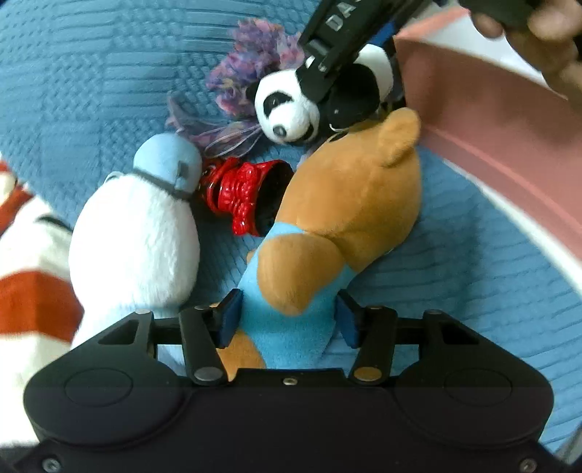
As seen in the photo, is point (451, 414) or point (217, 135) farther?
point (217, 135)

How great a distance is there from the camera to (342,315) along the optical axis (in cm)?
12.2

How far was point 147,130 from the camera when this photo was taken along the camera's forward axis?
222 millimetres

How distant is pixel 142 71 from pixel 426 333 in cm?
27.2

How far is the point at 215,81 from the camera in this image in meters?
0.220

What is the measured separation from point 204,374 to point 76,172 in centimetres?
26.0

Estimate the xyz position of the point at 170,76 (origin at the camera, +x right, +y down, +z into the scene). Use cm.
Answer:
(-11.0, -14.1, 20.1)

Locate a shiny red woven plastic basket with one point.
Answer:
[251,197]

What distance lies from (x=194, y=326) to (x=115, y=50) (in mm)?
236

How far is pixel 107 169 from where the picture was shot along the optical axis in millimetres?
223

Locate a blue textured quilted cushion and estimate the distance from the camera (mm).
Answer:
(91, 80), 166 mm

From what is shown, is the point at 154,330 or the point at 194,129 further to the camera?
the point at 194,129

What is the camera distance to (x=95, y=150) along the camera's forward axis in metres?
0.207

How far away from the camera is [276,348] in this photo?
5.34 inches

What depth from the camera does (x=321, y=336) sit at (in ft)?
0.453

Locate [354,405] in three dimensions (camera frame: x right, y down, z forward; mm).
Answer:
(13, 37, 51)

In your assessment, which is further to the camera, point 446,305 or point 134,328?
point 446,305

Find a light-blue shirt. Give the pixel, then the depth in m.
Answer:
(291, 338), 0.136 m

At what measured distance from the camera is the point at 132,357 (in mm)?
62

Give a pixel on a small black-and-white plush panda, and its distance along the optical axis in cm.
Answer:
(287, 106), 17.2 cm

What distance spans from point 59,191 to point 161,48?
0.173 metres
